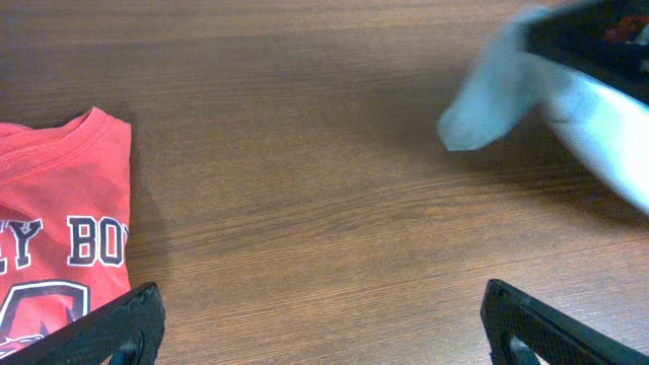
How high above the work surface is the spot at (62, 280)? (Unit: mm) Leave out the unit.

57

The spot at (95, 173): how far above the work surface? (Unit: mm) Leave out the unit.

28

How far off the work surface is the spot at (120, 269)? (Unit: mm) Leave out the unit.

40

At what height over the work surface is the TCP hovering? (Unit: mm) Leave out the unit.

230

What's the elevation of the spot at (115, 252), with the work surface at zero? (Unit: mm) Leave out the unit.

41

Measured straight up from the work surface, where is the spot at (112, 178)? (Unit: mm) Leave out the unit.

21

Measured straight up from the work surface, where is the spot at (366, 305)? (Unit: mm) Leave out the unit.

0

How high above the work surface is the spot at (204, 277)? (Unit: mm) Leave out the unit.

0

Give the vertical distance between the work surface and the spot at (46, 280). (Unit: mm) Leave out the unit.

60

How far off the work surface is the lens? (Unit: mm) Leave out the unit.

331

